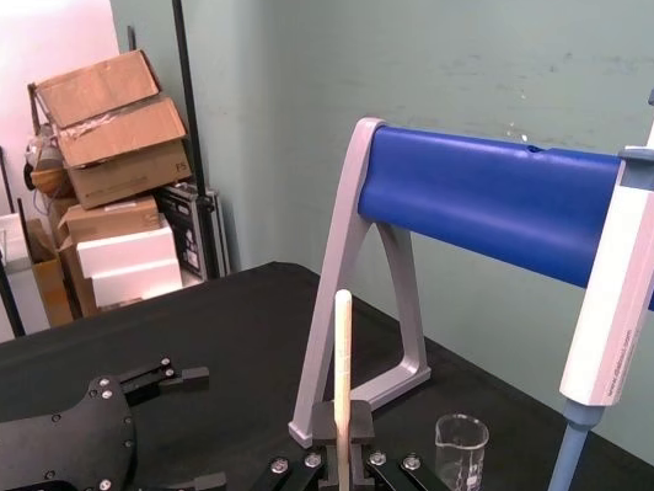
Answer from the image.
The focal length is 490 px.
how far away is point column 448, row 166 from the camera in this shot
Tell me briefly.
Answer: 12.6 inches from the camera.
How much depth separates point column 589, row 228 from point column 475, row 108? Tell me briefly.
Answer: It's 20.3 inches deeper.
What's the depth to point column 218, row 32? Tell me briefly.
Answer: 55.2 inches.
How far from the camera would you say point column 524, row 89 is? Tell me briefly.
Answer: I'd estimate 27.4 inches.
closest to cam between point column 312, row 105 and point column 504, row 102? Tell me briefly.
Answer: I'd say point column 504, row 102.
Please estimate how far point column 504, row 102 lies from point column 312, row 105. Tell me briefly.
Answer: I'd say 19.8 inches.
